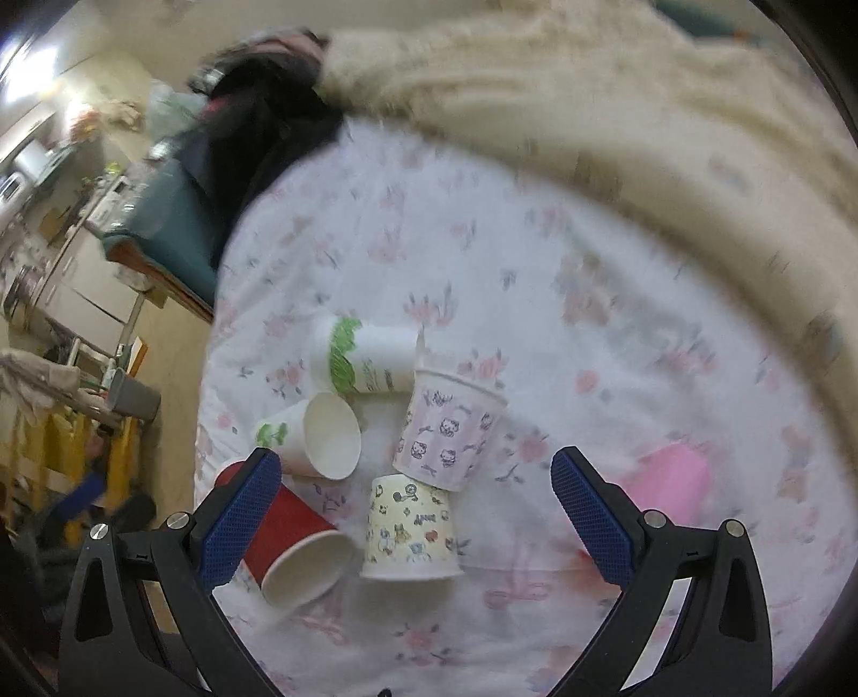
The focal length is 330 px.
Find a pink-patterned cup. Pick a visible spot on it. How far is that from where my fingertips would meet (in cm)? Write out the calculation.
Where the fingertips would meet: pixel (418, 447), depth ≈ 12.9 cm
Pink-patterned cup: pixel (451, 417), depth ≈ 20.4 cm
Forward = object depth - fingertip depth = 20.4 - 12.9 = 7.5 cm
Right of the fingertips ≈ 2.1 cm
Down from the fingertips ≈ 0.2 cm
Total distance = √(forward² + right² + down²) = √(7.5² + 2.1² + 0.2²) = 7.8 cm
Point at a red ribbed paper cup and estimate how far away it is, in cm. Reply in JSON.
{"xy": [287, 575], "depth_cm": 20.1}
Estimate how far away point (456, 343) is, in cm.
29.3
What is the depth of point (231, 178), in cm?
47.5
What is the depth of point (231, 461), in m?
0.28
